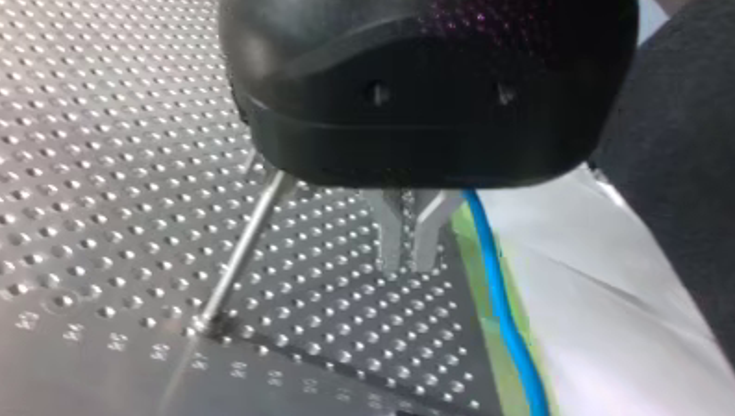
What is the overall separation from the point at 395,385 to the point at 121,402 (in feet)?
0.498

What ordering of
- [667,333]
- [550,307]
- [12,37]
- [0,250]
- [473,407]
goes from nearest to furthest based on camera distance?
[0,250], [473,407], [12,37], [550,307], [667,333]

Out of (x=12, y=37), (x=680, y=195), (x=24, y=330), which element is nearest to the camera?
(x=24, y=330)

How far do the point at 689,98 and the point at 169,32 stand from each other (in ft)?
2.165

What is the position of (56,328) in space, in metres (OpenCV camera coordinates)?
(-0.145, 0.056, 0.260)

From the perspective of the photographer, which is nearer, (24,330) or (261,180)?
(24,330)

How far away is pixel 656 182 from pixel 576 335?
41.2 centimetres

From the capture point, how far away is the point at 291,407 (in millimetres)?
287

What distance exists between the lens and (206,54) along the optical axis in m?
0.503

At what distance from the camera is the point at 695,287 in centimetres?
66.2

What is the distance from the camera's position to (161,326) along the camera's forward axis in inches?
11.26

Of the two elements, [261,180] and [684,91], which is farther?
[684,91]

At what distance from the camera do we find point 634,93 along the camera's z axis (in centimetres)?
84.2

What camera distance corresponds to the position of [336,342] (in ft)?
1.092

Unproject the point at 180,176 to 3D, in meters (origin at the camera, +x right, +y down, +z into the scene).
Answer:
(-0.123, -0.021, 0.373)

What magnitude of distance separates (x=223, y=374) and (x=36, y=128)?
0.193 metres

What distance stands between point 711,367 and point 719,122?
0.330m

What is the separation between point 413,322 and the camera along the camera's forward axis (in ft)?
1.238

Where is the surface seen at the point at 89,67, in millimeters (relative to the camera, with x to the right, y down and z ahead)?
(-200, -101, 410)

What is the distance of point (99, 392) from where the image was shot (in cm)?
24.8

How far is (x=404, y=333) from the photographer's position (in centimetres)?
36.6

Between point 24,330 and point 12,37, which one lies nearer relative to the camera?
point 24,330

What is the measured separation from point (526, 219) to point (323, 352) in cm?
32.7
